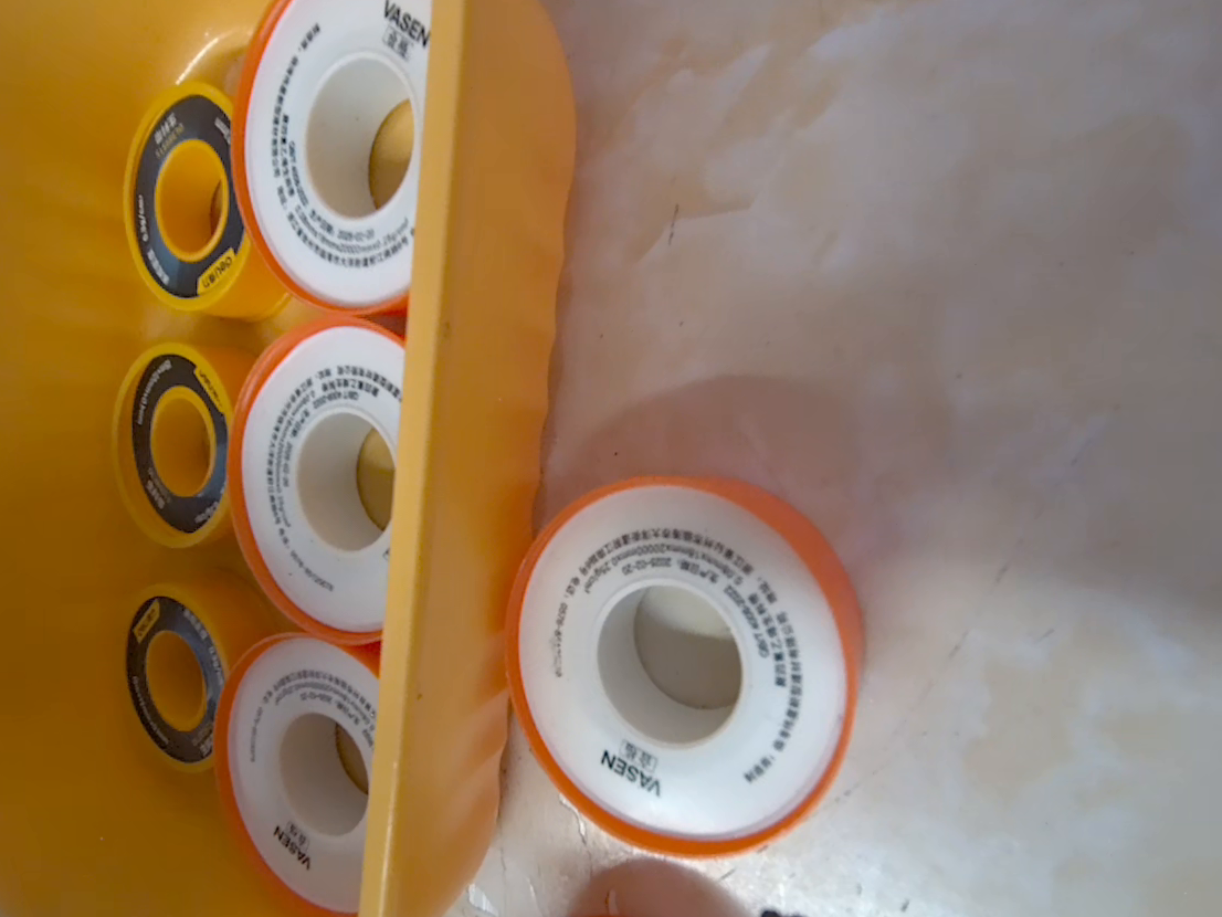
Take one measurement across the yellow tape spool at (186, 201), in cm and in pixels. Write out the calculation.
Real span: about 6.0 cm
Opposite edges: (156, 98), (221, 315)
Span in pixels = sqrt((221 - 156)^2 + (315 - 98)^2) = 227 px
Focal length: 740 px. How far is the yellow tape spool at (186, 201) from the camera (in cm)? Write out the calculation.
Depth = focal length * real span / span in pixels = 740 * 6.0 / 227 = 19.6 cm
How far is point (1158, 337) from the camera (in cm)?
12.7
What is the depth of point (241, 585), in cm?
23.5
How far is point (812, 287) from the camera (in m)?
0.151
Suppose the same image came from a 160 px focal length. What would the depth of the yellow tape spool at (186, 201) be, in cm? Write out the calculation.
Depth = focal length * real span / span in pixels = 160 * 6.0 / 227 = 4.2 cm
